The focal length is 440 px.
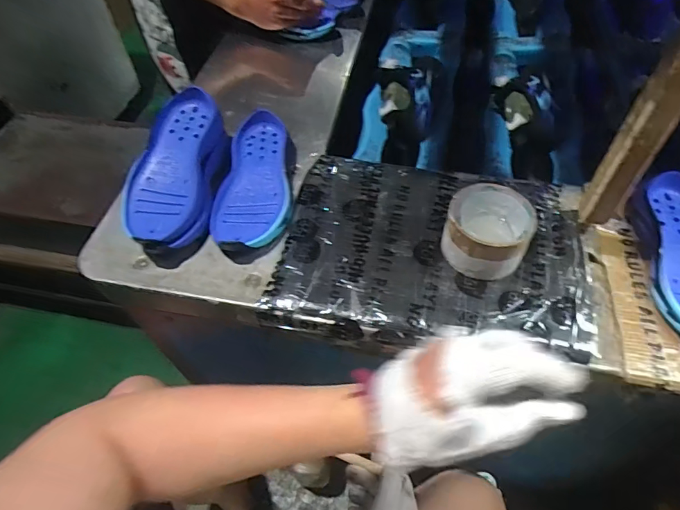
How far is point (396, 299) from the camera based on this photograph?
44.6 cm

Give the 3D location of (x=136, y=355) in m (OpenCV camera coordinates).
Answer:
(-0.675, 0.335, 1.477)

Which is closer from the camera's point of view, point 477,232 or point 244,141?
point 477,232

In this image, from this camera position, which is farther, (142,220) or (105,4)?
(105,4)

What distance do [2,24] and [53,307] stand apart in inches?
30.26

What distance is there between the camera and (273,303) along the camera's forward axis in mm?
451

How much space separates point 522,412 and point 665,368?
0.21 m

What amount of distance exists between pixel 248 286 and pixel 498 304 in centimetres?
25.5

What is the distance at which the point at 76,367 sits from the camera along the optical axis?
1365mm

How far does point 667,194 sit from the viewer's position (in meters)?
0.49

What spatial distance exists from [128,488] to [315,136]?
0.46m

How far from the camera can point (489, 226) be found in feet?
1.53

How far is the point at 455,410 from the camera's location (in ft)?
0.90

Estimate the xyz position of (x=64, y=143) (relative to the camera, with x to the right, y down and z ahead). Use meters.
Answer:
(-0.748, -0.302, 1.208)

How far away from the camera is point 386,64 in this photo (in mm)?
681

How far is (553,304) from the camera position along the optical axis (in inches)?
17.07

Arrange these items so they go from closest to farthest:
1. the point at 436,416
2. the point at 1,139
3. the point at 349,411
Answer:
the point at 436,416 < the point at 349,411 < the point at 1,139

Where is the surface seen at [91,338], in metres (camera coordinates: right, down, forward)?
(-0.776, 0.261, 1.387)

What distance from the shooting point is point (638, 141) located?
359mm

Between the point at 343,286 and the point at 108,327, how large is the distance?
4.056ft

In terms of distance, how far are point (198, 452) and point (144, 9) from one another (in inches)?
36.54

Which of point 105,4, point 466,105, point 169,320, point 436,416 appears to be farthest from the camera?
point 105,4

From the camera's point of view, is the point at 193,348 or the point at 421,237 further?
the point at 193,348
